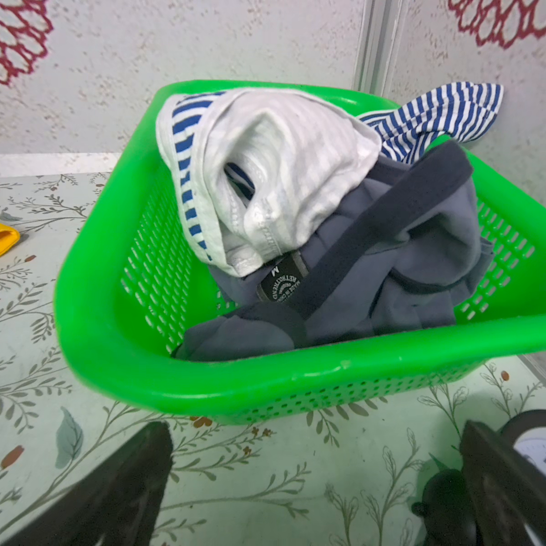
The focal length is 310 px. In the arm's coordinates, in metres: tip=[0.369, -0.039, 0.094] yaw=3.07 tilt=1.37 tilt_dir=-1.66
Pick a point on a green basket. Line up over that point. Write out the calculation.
Green basket: pixel (309, 377)
Where the gripper would land: (302, 524)
Error right in the image ≈ -0.002 m
Error up in the image ≈ 0.017 m
Image right, in the arm's axes = (cos(yaw), sin(yaw)) = (cos(3.07), sin(3.07)) = (-0.997, 0.072)
Image up, in the arm's axes = (-sin(yaw), cos(yaw)) = (-0.072, -0.997)
Move = error right × image right + error up × image up = -0.002 × (-0.997, 0.072) + 0.017 × (-0.072, -0.997) = (0.001, -0.017) m
Goal = tip + move = (0.369, -0.039) + (0.001, -0.017) = (0.370, -0.056) m
Distance to move = √(0.001² + (-0.017)²) = 0.017 m
Already lined up (within 0.02 m)? 0.017 < 0.02, so yes
